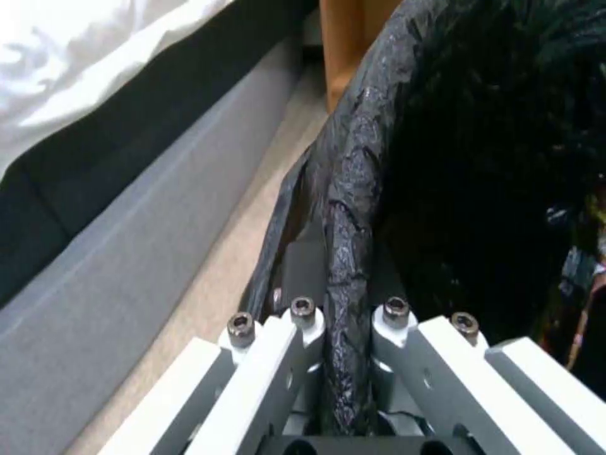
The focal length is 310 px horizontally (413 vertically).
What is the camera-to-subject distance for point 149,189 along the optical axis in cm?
50.4

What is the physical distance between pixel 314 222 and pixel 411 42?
64mm

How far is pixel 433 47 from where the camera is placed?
0.410ft

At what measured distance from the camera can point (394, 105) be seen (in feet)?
0.350

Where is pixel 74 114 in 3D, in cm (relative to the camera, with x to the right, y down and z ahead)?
(-27.8, -10.5, 37.0)

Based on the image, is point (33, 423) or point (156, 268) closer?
point (33, 423)

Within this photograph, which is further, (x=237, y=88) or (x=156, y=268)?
(x=237, y=88)

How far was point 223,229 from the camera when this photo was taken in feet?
2.255

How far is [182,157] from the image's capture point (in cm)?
55.6

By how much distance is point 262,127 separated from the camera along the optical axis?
0.828 metres

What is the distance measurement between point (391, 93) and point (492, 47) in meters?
0.079

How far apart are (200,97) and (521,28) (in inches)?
21.96

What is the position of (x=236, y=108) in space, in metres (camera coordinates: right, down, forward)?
(-0.153, -0.207, 0.698)

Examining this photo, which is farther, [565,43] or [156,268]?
[156,268]

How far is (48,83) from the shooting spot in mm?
336

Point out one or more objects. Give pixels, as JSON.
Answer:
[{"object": "black bag", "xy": [353, 208]}]

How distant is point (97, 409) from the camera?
47.2 centimetres

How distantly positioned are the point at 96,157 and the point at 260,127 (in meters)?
0.439
